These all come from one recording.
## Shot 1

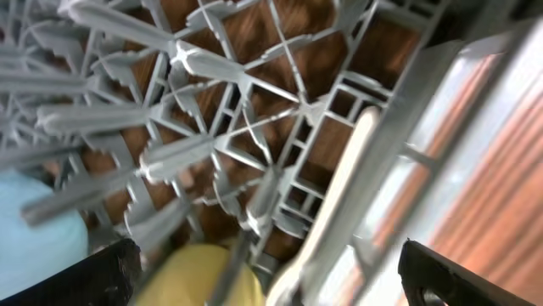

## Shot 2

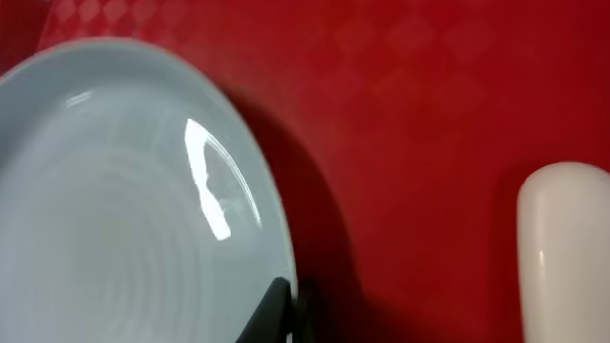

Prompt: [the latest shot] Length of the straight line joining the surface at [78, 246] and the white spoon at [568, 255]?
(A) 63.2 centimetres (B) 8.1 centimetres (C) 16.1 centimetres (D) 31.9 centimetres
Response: (C) 16.1 centimetres

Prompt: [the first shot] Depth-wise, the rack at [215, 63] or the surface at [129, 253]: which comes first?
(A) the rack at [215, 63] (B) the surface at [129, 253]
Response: (B) the surface at [129, 253]

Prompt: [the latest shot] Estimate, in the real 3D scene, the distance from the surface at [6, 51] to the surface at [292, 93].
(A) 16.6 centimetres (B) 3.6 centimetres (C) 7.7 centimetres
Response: (A) 16.6 centimetres

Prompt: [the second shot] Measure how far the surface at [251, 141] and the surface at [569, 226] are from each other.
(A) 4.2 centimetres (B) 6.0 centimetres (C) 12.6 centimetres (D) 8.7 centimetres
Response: (D) 8.7 centimetres

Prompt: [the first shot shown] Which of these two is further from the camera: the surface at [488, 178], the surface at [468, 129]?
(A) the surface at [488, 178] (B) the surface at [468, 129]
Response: (A) the surface at [488, 178]

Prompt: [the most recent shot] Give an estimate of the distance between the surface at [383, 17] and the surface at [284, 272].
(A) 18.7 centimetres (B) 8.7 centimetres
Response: (B) 8.7 centimetres

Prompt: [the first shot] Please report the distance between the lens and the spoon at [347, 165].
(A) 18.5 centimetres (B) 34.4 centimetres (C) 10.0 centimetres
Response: (A) 18.5 centimetres

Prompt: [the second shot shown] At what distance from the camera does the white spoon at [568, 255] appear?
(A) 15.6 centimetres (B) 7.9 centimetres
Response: (B) 7.9 centimetres

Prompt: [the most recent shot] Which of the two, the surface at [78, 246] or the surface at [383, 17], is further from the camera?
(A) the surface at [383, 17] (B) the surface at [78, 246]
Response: (B) the surface at [78, 246]

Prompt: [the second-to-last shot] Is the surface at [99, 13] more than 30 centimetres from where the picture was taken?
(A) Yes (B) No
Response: (B) No

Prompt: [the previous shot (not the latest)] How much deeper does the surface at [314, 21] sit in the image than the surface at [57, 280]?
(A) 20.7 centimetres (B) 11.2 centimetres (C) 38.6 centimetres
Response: (B) 11.2 centimetres

